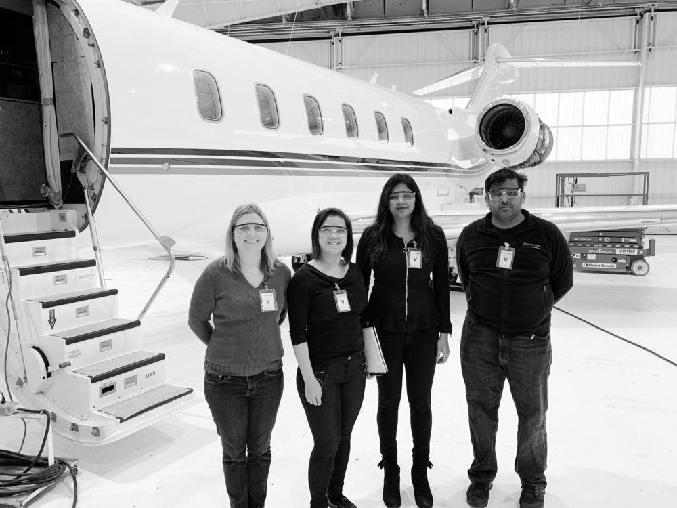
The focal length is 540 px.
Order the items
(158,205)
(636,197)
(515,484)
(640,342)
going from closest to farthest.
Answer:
(515,484)
(158,205)
(640,342)
(636,197)

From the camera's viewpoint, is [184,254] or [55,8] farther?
[184,254]

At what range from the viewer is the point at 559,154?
22.7m

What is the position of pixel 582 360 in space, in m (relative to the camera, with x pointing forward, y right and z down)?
(6.07, 2.72, 1.19)

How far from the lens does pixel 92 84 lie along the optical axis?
4488 millimetres

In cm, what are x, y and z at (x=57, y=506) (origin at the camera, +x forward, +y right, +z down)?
(332, -171, 154)

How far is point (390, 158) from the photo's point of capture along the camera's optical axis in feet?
29.1

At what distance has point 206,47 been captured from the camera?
5695mm

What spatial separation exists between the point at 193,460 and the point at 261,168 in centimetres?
329

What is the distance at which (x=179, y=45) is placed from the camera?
5.32 metres

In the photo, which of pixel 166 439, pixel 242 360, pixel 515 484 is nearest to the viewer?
pixel 242 360

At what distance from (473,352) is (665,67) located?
22.9m

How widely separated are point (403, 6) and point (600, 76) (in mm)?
8291

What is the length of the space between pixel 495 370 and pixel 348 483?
4.03 feet

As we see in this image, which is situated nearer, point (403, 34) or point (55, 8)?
point (55, 8)

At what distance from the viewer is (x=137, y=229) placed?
516 cm

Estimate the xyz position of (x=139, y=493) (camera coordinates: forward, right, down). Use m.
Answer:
(3.47, -1.27, 1.53)

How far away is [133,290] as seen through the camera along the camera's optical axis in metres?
10.4

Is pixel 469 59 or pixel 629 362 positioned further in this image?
pixel 469 59

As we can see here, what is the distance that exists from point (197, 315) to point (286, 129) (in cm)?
404

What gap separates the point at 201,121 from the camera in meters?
5.29

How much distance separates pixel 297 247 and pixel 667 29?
20977mm

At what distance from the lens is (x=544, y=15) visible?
20.6 m
